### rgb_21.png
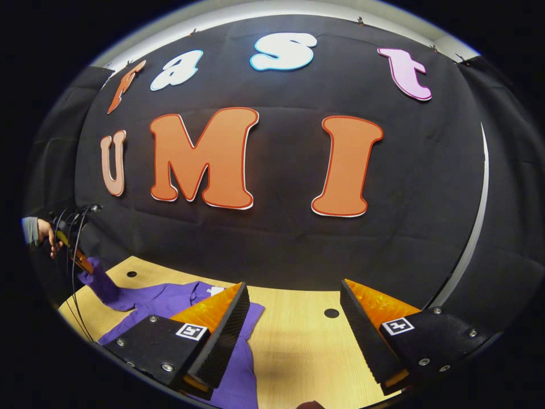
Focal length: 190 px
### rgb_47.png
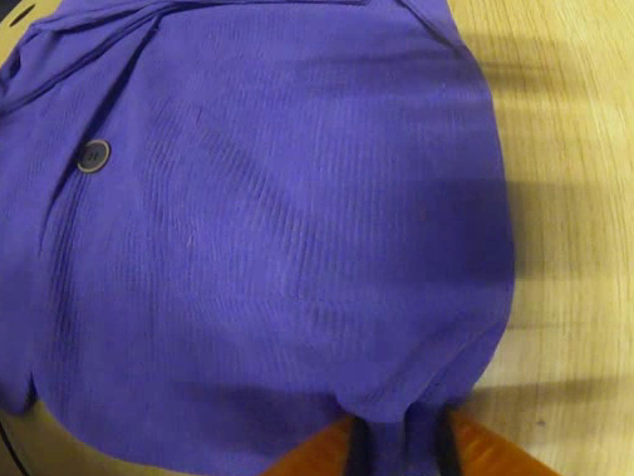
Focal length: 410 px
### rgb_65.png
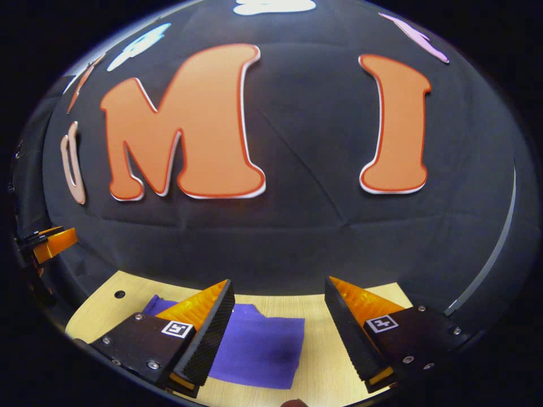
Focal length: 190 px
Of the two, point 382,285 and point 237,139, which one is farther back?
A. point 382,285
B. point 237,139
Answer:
A
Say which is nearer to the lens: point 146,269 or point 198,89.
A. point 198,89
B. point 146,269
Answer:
A
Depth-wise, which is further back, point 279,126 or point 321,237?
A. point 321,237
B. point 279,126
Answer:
A
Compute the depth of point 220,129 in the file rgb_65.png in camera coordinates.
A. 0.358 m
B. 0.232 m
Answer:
B
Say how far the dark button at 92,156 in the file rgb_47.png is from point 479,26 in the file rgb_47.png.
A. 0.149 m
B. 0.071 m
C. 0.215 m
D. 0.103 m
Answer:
C
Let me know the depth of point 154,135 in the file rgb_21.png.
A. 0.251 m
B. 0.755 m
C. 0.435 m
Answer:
C
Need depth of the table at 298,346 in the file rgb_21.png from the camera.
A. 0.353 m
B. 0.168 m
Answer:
A
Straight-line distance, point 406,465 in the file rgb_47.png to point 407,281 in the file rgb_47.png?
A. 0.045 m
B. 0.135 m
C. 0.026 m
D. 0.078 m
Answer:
D
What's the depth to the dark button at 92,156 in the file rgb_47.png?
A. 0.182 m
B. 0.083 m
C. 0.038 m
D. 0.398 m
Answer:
A
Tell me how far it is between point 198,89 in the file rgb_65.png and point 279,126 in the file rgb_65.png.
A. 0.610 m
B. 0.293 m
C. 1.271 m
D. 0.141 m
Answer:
D
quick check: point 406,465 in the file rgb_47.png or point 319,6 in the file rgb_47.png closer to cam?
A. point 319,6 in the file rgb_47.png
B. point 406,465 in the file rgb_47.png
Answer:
B
